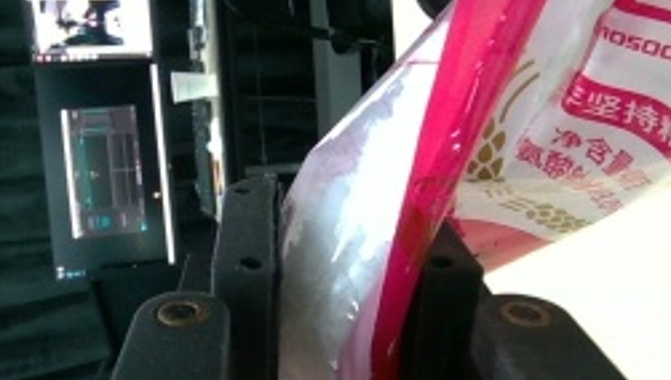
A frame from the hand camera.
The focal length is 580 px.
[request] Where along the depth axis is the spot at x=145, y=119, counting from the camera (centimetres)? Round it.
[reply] about 177 centimetres
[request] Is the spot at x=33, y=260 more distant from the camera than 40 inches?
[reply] yes
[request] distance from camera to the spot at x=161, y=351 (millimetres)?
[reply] about 68 millimetres
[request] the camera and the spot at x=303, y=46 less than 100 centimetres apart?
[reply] no
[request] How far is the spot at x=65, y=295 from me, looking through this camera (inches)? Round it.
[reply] about 84 inches
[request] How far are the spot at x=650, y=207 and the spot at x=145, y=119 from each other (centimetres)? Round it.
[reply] about 166 centimetres
